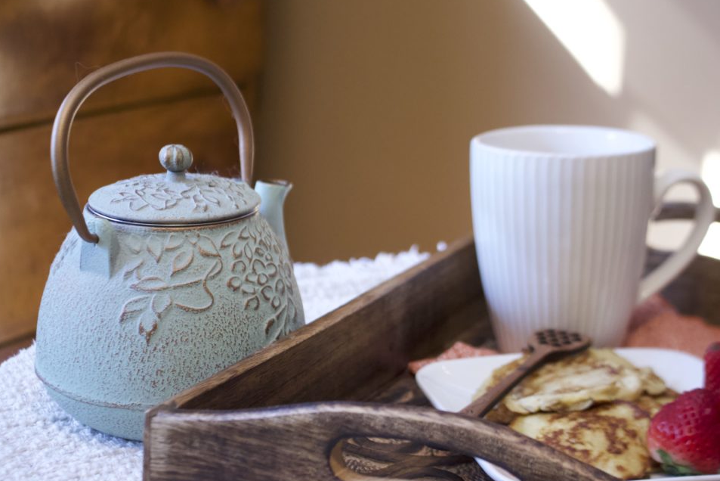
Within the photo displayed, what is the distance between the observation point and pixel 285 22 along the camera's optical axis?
4.65ft

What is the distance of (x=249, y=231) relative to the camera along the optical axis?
455 mm

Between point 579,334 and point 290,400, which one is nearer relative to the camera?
point 290,400

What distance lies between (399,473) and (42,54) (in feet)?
2.65

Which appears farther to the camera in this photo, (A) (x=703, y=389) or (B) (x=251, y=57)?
(B) (x=251, y=57)

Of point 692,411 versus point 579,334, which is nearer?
point 692,411

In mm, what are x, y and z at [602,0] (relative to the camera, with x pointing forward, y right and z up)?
(1162, 377, 373)

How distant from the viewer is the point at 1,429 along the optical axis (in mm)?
463

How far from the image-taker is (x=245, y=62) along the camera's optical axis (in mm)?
1341

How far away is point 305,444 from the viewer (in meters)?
0.34

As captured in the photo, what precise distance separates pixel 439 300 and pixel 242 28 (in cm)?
83

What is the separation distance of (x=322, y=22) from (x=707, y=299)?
880 millimetres

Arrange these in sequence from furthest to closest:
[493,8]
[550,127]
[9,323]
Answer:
1. [493,8]
2. [9,323]
3. [550,127]

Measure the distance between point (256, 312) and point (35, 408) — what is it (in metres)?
0.17

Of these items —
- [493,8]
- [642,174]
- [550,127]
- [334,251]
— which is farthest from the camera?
[334,251]

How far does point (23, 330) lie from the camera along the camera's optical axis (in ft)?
3.54

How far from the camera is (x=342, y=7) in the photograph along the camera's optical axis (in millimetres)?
1354

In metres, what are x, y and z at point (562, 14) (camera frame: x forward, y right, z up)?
(1.20, 0.32, 0.36)

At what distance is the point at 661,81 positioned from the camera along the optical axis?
1138 mm

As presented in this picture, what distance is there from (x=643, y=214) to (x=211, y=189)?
0.34m

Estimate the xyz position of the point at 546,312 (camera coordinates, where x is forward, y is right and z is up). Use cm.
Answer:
(62, 15, -6)

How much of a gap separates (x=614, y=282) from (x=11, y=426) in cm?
45

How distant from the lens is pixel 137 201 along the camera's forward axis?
0.43 meters
